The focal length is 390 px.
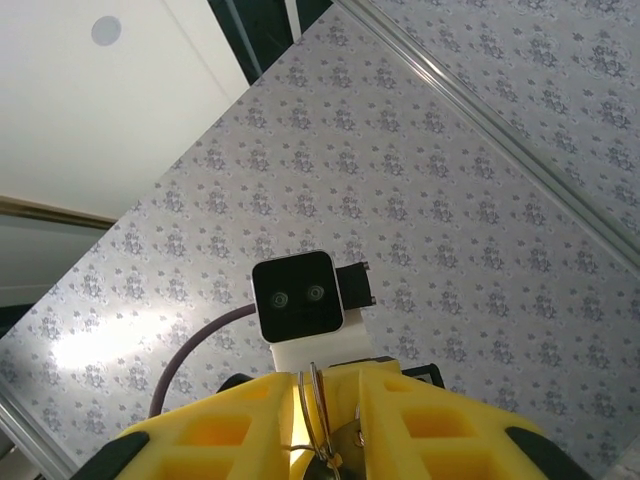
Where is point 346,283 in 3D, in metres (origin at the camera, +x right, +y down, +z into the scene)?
(0.013, 0.022, 0.204)

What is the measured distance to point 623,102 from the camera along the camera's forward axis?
507mm

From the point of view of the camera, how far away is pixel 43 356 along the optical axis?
2.485 ft

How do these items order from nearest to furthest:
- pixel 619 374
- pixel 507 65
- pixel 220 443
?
pixel 220 443 → pixel 507 65 → pixel 619 374

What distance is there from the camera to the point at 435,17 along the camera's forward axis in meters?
0.650

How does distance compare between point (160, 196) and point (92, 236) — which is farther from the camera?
point (92, 236)

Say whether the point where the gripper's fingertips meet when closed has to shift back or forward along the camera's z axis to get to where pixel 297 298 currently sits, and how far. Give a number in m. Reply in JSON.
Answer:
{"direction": "forward", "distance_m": 0.101}

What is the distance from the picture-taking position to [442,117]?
763 millimetres

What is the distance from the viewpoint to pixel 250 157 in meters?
0.773

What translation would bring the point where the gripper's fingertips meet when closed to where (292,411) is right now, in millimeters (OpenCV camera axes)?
(-8, 6, 0)

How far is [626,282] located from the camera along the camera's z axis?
72.0 cm

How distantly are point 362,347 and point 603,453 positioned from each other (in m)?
0.777

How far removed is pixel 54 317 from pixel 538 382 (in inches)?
36.79

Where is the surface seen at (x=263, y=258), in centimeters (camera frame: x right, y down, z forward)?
(-11.2, 3.5, 75.6)

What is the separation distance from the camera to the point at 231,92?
8.906 feet

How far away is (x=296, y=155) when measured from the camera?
77.0cm

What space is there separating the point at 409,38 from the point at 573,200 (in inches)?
17.07

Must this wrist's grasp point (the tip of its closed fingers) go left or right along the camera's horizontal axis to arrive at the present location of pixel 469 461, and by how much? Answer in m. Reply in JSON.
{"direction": "right", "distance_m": 0.022}

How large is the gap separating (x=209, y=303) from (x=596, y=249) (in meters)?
0.741

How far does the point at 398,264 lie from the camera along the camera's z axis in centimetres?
74.4

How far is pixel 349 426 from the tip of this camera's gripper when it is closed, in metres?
0.015

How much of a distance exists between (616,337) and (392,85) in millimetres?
636

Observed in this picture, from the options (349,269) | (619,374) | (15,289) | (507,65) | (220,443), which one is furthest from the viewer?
(15,289)

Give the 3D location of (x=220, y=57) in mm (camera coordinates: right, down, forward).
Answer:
(-628, -1140, 2418)

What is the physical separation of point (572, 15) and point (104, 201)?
2.743 meters

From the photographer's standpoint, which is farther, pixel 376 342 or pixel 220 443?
pixel 376 342
